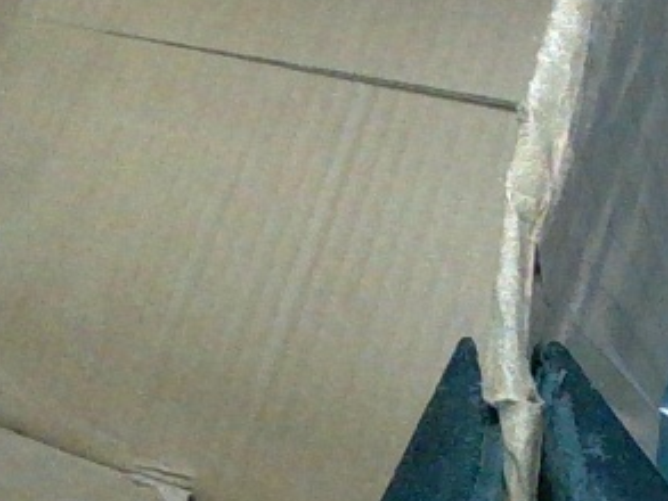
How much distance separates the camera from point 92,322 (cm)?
32.2
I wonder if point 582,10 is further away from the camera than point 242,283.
No.
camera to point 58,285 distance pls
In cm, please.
33.1
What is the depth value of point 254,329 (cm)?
30.0
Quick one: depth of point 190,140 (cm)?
33.2
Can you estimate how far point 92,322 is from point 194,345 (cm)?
4.1
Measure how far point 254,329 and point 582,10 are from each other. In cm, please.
22.4
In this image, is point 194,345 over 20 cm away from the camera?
Yes.
